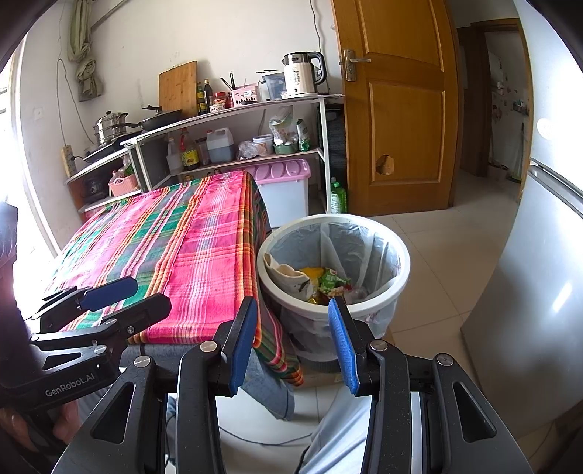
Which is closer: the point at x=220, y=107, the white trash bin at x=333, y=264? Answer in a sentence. Of the point at x=220, y=107 and the white trash bin at x=333, y=264, the camera is closer to the white trash bin at x=333, y=264.
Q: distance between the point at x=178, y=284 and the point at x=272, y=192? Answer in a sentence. The point at x=272, y=192 lies at a distance from the point at x=178, y=284 of about 96.7cm.
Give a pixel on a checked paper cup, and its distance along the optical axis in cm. There isn't a checked paper cup in this view.
